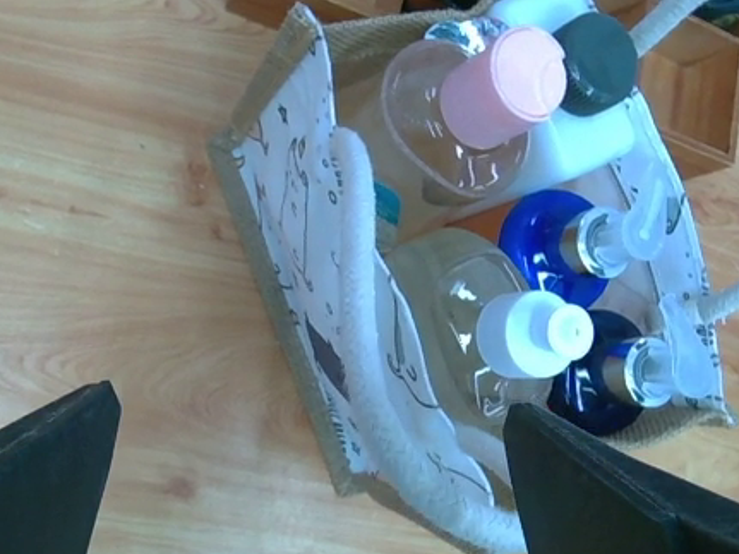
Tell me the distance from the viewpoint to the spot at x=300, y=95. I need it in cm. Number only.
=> 26.0
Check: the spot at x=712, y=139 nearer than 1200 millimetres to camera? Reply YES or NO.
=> YES
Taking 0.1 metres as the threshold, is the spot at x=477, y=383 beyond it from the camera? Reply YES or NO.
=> YES
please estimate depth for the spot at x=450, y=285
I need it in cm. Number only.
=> 25.9
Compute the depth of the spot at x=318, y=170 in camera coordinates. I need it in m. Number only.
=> 0.249
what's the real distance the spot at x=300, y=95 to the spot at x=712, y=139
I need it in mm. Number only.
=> 348
